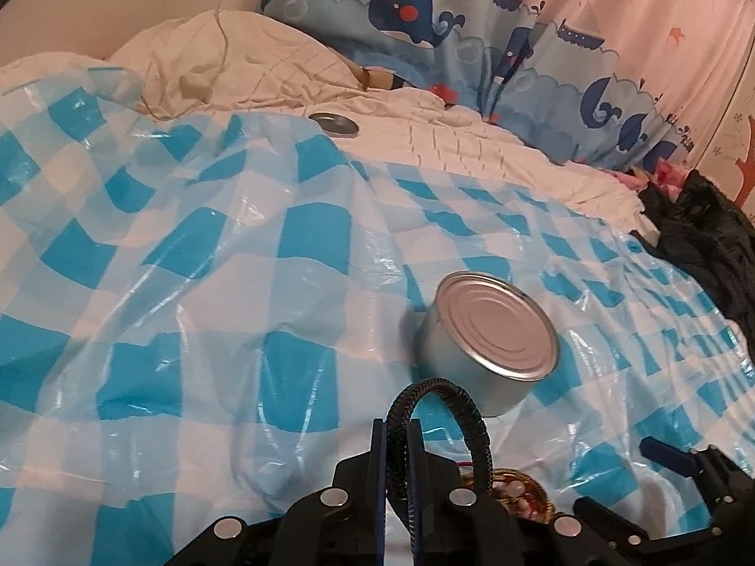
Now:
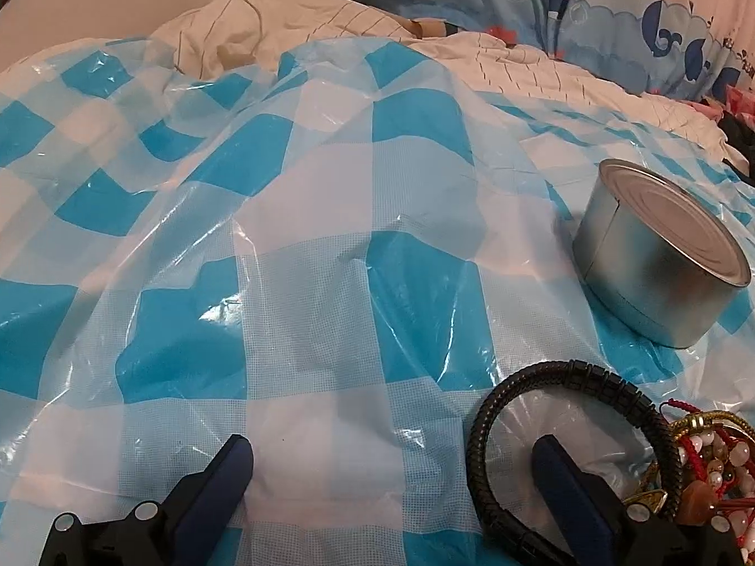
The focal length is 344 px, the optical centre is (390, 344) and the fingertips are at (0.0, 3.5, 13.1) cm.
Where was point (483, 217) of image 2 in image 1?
[346, 317]
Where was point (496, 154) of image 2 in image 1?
[371, 259]
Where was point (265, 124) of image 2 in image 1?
[205, 217]
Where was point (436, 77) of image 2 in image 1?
[341, 185]
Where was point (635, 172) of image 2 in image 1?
[478, 281]
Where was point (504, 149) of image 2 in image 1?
[379, 254]
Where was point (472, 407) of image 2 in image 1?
[318, 443]
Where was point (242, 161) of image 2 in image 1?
[186, 250]
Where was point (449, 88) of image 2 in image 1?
[348, 199]
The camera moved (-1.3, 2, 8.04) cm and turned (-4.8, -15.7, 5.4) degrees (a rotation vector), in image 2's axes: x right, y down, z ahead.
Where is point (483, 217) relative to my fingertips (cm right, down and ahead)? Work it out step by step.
Match in image 1: (346, 317)
Lens distortion: too large to triangulate
Estimated depth: about 14.9 cm
Right of the camera: about 4.3 cm
Down from the camera: about -6.0 cm
Offset = (right, down, depth) - fingertips = (4.3, -6.0, 14.9) - (0.0, 3.5, 13.1) = (4.3, -9.5, 1.8) cm
Between the fingers? no
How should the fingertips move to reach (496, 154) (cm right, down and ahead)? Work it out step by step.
Match in image 1: (371, 259)
Lens distortion: too large to triangulate
Estimated depth: about 16.2 cm
Right of the camera: about 5.8 cm
Down from the camera: about -10.5 cm
Offset = (right, down, depth) - fingertips = (5.8, -10.5, 16.2) - (0.0, 3.5, 13.1) = (5.8, -14.0, 3.1) cm
Between the fingers? no
